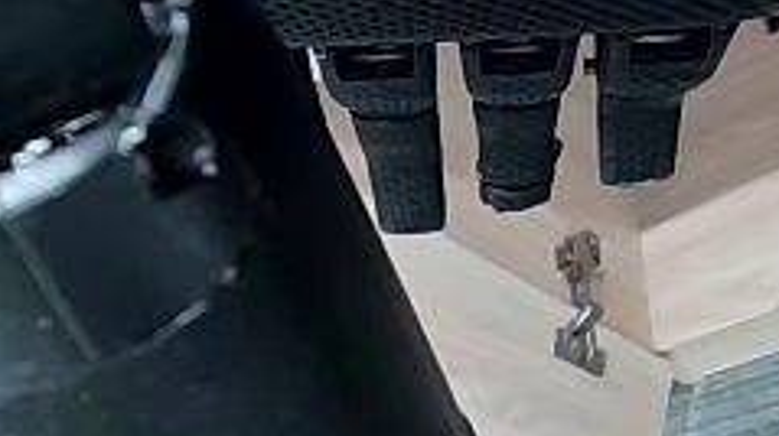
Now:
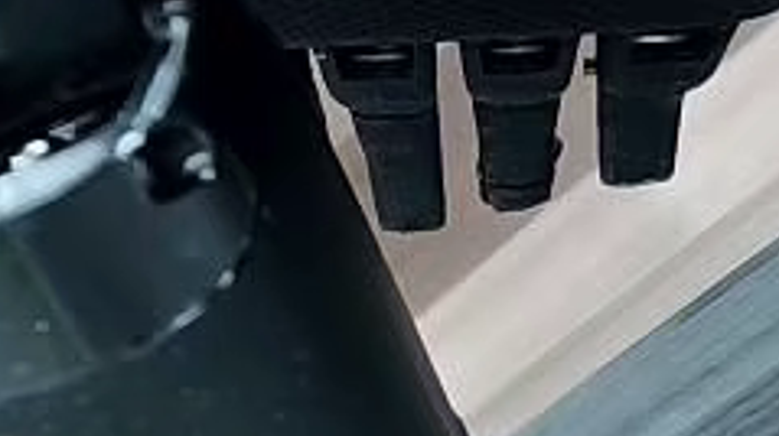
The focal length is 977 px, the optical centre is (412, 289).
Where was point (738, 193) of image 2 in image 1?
out of view
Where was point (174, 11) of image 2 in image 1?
on the gripper
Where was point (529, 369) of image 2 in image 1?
out of view
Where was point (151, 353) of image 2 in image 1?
on the gripper
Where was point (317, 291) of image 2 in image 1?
on the gripper
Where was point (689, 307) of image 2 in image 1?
out of view
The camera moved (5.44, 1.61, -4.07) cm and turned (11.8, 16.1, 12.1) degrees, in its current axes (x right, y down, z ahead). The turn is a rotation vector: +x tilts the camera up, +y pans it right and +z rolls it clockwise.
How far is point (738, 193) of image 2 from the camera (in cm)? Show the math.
Match in image 1: out of view, so can't triangulate
Estimated depth ≈ 65.9 cm
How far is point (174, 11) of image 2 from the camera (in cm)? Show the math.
Match in image 1: it moves with the camera, so can't triangulate
Estimated depth ≈ 6.0 cm
